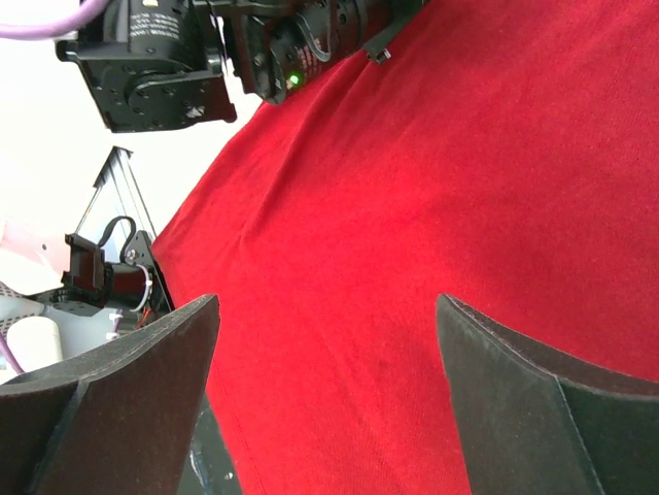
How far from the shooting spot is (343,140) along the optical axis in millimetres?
390

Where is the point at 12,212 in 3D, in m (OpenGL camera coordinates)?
(-0.576, 0.071, -0.726)

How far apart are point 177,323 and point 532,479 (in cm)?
9.2

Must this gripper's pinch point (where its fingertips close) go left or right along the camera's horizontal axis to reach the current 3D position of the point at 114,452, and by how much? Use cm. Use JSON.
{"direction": "left", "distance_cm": 4.1}

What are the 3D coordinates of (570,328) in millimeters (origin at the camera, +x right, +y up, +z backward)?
(147, -46, -244)

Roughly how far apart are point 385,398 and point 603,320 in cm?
15.9

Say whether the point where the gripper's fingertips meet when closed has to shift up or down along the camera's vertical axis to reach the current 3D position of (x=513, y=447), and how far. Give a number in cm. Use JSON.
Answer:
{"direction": "down", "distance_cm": 2.3}

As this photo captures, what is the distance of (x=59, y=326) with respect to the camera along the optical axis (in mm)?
759

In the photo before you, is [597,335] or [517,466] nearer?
[517,466]

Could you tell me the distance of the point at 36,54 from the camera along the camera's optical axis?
591 millimetres

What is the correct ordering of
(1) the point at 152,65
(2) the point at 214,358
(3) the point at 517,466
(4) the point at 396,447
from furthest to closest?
1. (2) the point at 214,358
2. (4) the point at 396,447
3. (1) the point at 152,65
4. (3) the point at 517,466

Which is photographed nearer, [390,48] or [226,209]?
[390,48]

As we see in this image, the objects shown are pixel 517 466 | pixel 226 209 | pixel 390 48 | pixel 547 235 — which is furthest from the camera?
pixel 226 209

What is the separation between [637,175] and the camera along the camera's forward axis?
9.34 inches

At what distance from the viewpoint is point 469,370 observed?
113 mm

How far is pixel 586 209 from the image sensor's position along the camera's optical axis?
0.25 metres

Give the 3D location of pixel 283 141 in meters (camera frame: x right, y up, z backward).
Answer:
(-0.051, 0.121, -0.444)

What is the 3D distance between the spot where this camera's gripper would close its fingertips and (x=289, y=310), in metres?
0.25

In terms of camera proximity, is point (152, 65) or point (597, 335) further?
point (597, 335)

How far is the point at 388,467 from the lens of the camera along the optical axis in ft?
0.98

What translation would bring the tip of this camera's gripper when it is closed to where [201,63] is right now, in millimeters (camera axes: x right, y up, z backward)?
(-70, 123, -73)

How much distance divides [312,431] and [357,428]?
4.8 cm

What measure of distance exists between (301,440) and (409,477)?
0.11 m

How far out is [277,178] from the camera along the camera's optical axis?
17.08 inches

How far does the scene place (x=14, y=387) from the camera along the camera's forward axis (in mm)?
66

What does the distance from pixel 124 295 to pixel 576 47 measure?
541 millimetres

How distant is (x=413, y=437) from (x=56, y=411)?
27.6 cm
